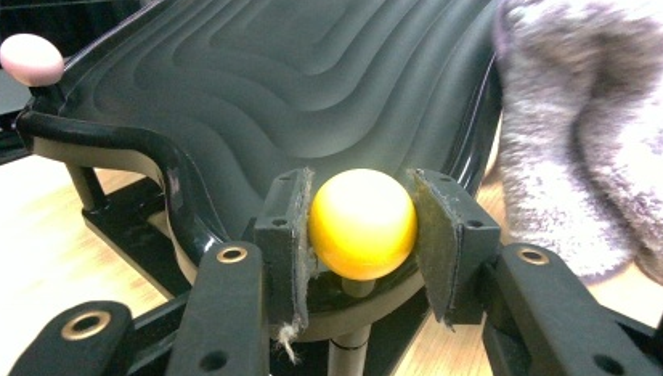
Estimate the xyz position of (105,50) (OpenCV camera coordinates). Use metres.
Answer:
(-0.173, -0.105, 0.263)

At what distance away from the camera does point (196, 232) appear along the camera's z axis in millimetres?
118

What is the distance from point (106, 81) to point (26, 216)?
5.79 inches

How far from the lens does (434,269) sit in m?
0.080

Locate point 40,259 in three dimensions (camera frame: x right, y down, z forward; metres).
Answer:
(-0.214, 0.053, 0.253)

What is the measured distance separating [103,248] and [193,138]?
150 mm

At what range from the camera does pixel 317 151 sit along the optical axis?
0.171 meters

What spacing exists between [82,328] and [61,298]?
226 mm

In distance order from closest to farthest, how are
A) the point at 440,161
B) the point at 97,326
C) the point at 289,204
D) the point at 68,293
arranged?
the point at 97,326 < the point at 289,204 < the point at 440,161 < the point at 68,293

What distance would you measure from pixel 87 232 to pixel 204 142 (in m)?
0.175

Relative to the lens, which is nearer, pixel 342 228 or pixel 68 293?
pixel 342 228

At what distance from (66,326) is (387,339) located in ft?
0.600

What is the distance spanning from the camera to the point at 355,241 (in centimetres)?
8.0

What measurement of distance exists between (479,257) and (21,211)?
0.374 m

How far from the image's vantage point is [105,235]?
0.261 m

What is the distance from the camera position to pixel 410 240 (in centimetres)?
8.8

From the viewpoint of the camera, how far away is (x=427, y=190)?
8.4 centimetres

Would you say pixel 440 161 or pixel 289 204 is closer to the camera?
pixel 289 204

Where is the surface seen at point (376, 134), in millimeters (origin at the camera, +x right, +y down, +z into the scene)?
(22, -27, 174)

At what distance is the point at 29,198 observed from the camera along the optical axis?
0.311m

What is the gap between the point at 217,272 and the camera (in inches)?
2.48

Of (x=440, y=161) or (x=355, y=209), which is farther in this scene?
(x=440, y=161)

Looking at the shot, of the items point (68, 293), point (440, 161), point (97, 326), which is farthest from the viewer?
point (68, 293)
